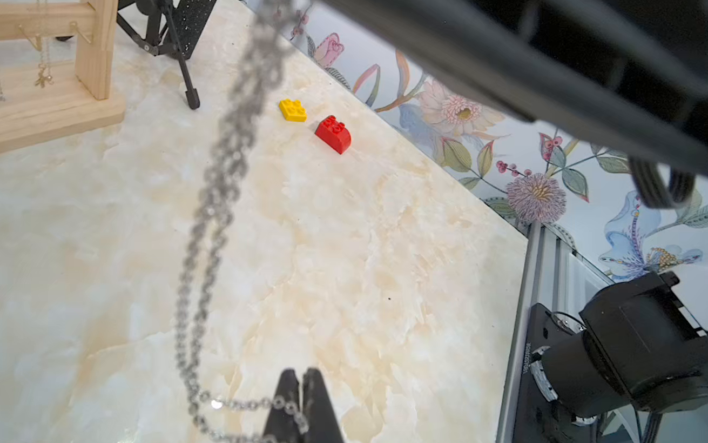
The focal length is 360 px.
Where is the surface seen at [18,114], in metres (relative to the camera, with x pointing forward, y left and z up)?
(0.269, 0.290, 0.085)

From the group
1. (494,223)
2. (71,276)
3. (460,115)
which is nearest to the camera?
(71,276)

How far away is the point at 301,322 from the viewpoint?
319 mm

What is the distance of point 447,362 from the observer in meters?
0.381

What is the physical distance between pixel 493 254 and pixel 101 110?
20.03 inches

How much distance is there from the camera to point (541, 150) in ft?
2.078

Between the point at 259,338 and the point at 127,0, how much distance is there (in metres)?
0.364

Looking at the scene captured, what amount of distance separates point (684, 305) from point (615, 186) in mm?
322

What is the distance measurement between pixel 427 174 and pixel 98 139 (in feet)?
1.473

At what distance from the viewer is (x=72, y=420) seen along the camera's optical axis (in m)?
0.201

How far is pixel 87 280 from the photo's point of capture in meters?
0.243

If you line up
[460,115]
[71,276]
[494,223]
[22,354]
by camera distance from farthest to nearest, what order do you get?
1. [460,115]
2. [494,223]
3. [71,276]
4. [22,354]

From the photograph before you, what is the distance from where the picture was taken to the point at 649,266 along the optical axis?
0.645 meters

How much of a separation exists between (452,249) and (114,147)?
16.24 inches

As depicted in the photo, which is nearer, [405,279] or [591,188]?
[405,279]

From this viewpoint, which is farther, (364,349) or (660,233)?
(660,233)

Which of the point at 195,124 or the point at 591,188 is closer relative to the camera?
the point at 195,124

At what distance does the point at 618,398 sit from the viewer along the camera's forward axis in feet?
1.219

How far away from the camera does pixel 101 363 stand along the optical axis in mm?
223

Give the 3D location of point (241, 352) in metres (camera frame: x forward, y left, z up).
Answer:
(0.277, 0.087, -0.092)

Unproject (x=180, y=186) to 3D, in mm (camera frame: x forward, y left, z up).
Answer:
(332, 169, 32)

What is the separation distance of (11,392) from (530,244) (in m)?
0.632

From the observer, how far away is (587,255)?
2.219 ft
